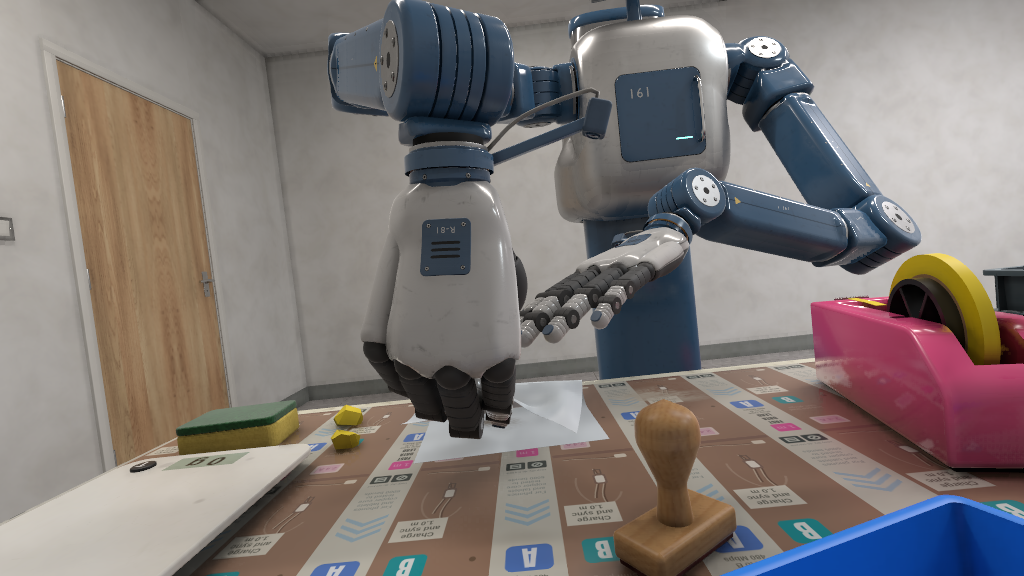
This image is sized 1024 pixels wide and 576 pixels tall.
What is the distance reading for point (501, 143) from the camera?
3609 millimetres

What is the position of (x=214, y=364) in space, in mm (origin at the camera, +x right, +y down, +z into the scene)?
(-1764, 454, 2675)

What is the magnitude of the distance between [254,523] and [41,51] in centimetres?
260.8

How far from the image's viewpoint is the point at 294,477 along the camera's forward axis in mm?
372

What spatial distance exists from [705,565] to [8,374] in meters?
2.367

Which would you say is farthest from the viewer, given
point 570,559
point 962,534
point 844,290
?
point 844,290

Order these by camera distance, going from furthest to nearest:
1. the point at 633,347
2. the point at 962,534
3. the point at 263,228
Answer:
the point at 263,228
the point at 633,347
the point at 962,534

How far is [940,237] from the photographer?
3564mm

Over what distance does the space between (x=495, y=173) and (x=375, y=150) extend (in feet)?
3.233

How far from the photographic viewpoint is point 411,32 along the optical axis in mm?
280

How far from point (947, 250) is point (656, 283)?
3874 millimetres

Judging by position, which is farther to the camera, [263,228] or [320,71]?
[320,71]

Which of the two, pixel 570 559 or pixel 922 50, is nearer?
pixel 570 559

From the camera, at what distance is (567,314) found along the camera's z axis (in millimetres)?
448

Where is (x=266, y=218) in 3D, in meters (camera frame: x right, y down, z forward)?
(-1.849, -0.523, 3.397)

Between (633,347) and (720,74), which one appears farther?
(633,347)

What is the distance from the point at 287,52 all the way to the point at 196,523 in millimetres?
4184

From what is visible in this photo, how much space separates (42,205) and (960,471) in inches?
104.93

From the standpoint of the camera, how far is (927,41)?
3.504 metres

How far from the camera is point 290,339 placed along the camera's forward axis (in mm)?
3552

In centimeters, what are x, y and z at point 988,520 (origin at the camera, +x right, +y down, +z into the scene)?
(17.3, 8.4, 16.3)

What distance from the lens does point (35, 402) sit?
1.696 m

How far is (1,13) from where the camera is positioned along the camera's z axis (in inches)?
67.87
